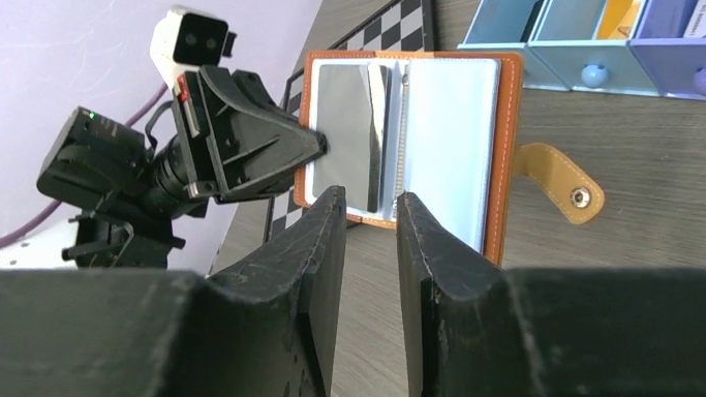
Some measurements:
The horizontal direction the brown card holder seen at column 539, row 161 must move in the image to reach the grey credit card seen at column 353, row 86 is left.
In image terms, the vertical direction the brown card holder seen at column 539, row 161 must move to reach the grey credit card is up.
